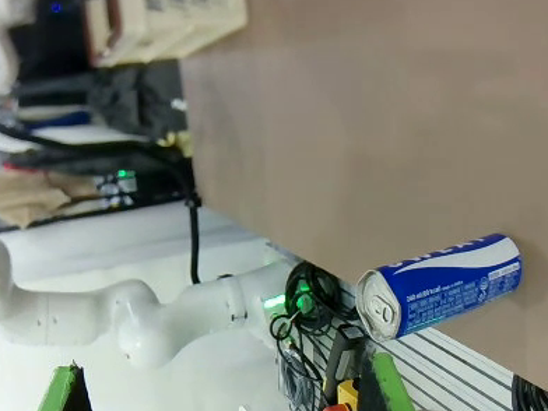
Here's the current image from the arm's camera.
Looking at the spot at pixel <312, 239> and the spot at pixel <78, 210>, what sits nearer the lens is the spot at pixel <312, 239>.
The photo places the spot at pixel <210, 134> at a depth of 1.004 meters.
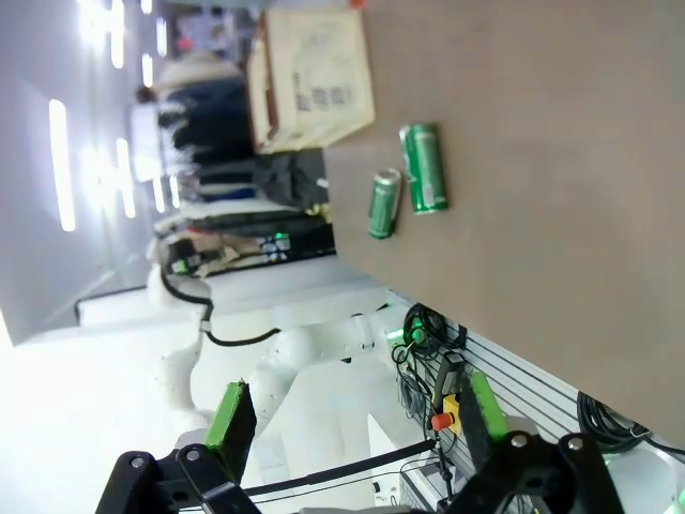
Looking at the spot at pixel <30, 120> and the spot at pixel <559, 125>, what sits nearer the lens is the spot at pixel <559, 125>.
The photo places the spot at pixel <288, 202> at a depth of 1.584 meters.
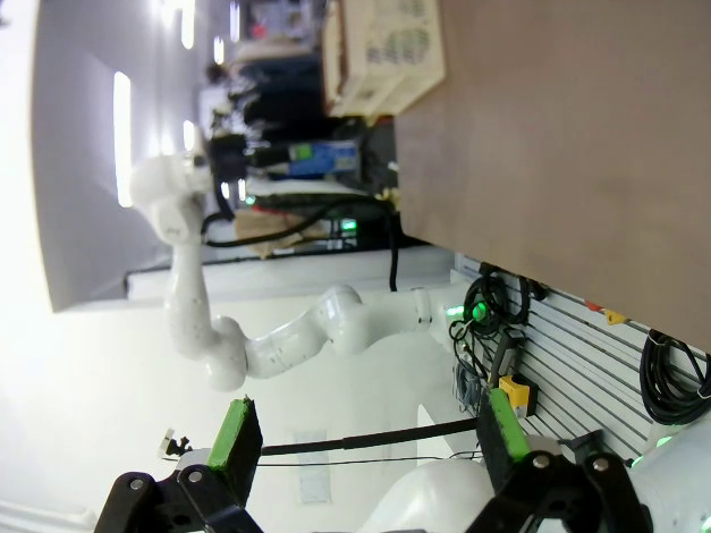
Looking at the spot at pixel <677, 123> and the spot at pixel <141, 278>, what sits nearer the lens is the spot at pixel <677, 123>.
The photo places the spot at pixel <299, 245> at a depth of 1.950 meters.
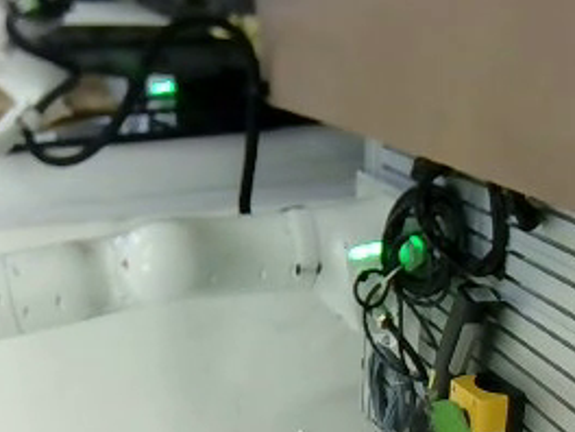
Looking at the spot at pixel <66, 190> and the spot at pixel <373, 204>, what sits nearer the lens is the spot at pixel <373, 204>.
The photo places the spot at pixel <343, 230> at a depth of 0.985 meters.
